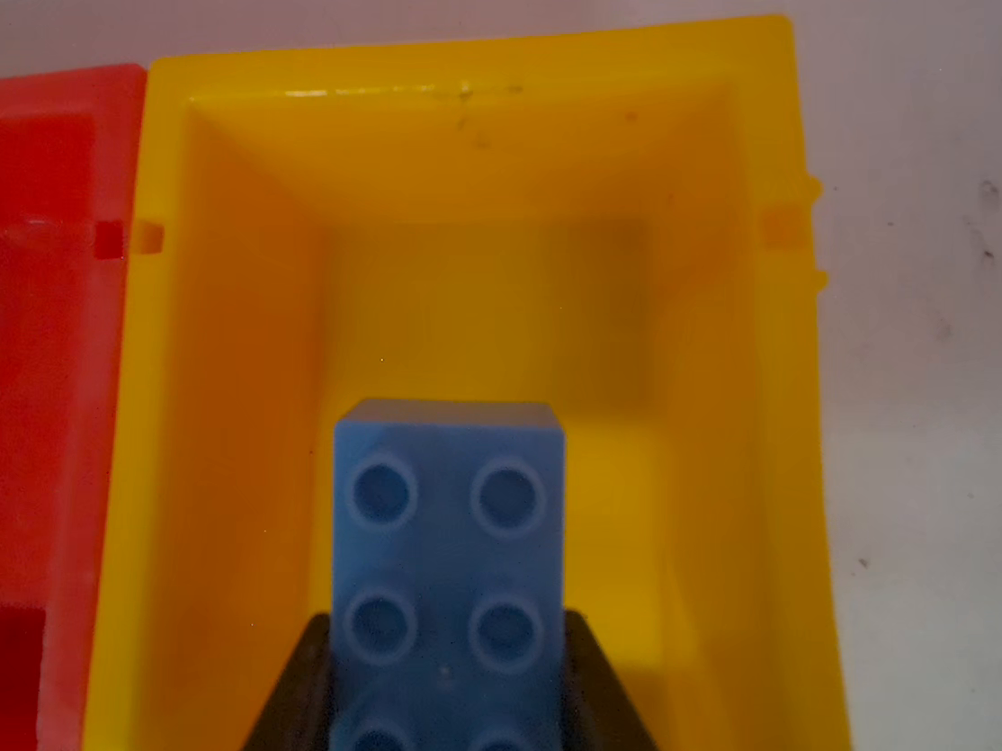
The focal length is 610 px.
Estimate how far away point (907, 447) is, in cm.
15.8
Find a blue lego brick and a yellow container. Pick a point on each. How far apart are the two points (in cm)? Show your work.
Blue lego brick: at (444, 633), depth ≈ 7.7 cm
Yellow container: at (510, 218), depth ≈ 17.4 cm
Difference in the image plane ≈ 6.5 cm
Depth difference = 17.4 - 7.7 = 9.7 cm
Distance = sqrt(difference in the image plane^2 + depth difference^2) = sqrt(6.5^2 + 9.7^2) = 11.7 cm
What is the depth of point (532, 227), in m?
0.177
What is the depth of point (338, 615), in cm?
7.8
